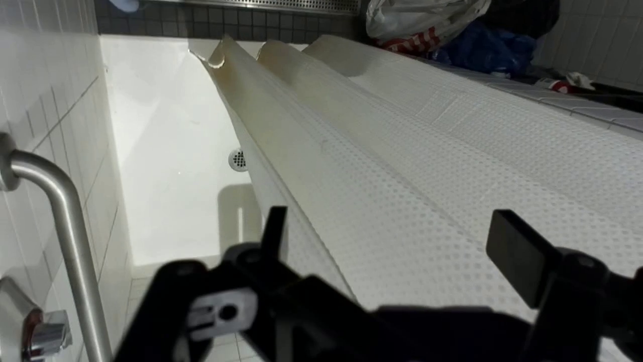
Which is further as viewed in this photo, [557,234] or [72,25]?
[72,25]

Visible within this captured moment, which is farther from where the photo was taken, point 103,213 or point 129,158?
point 129,158

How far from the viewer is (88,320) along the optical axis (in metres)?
0.647

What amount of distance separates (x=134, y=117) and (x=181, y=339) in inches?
57.41

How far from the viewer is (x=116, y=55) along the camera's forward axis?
4.136 feet

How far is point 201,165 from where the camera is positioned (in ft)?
5.008

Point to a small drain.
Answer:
(238,160)

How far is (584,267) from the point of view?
11.1cm

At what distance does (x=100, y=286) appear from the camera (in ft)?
3.246

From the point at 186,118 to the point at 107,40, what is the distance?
1.166ft

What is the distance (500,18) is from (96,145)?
58.77 inches

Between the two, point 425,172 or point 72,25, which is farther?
point 72,25

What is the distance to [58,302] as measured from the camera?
66.0 centimetres

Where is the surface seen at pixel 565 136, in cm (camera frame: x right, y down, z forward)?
(34.3, -6.2, 51.8)

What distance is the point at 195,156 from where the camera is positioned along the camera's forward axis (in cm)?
150.2

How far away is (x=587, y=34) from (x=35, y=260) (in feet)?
6.724

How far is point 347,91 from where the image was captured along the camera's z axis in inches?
27.63

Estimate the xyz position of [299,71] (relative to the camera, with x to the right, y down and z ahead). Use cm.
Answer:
(-5.6, -27.1, 91.3)
